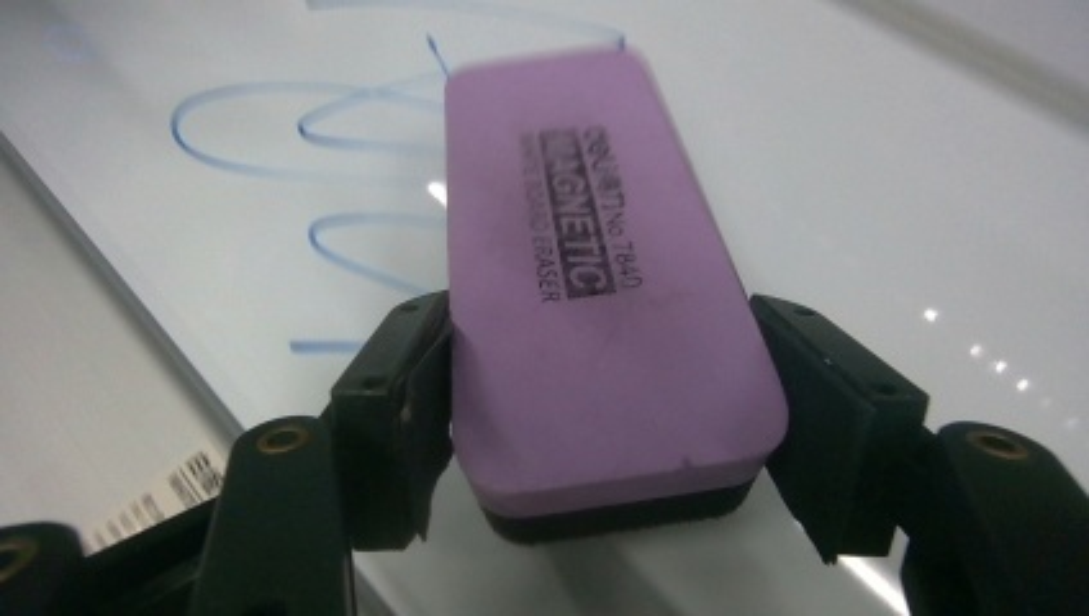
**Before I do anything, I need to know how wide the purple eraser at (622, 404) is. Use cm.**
4.4 centimetres

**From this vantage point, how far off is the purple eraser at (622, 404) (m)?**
0.074 metres

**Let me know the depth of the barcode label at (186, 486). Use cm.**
11.5 centimetres

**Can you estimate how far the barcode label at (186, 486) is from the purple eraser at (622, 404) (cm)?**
9.7 centimetres

